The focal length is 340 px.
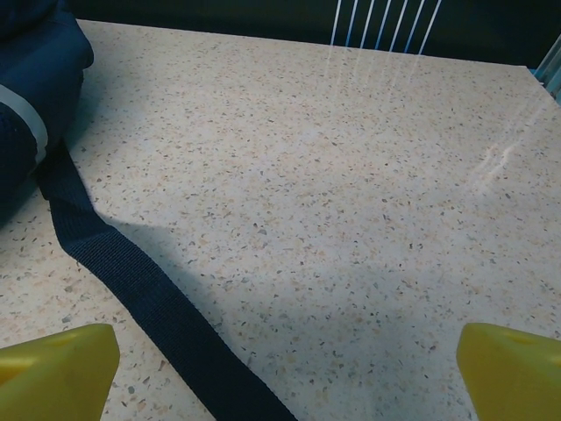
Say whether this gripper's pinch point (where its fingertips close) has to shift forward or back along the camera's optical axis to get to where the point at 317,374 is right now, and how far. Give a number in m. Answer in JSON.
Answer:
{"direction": "forward", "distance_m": 0.070}

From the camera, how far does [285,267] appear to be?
200 millimetres

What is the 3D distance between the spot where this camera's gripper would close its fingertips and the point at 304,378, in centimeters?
8.2

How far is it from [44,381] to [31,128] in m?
0.173

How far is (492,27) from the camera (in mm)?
395

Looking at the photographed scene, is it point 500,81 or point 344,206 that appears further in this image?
point 500,81

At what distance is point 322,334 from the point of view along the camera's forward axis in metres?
0.176

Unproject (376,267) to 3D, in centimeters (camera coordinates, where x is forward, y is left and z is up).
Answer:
(20.5, -5.6, -3.2)

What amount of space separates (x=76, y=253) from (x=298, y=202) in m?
0.133

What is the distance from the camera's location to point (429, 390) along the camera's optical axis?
16.2 centimetres

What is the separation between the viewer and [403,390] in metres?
0.161

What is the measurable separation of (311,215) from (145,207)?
10.7 cm

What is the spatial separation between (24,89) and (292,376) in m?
0.210

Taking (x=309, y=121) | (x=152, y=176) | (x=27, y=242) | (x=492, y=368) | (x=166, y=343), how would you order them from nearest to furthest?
(x=492, y=368)
(x=166, y=343)
(x=27, y=242)
(x=152, y=176)
(x=309, y=121)

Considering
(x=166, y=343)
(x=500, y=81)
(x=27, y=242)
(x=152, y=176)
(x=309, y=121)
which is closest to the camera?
(x=166, y=343)

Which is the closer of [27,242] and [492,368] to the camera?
[492,368]

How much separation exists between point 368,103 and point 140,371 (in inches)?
11.14

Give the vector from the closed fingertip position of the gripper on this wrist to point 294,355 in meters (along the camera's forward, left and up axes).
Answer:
(0.075, -0.005, -0.035)

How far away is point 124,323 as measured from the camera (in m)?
0.170

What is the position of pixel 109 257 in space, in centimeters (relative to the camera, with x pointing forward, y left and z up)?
(16.9, 8.6, -2.2)

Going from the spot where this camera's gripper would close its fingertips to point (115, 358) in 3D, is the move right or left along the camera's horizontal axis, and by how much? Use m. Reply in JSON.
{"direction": "left", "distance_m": 0.047}

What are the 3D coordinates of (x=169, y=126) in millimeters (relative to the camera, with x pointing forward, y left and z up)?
(275, 90, 70)

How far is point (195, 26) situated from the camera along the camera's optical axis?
1.356 feet

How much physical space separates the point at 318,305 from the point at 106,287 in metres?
0.114

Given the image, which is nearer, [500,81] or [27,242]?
[27,242]

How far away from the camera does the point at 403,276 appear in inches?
7.98

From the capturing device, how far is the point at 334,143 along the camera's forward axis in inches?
10.99
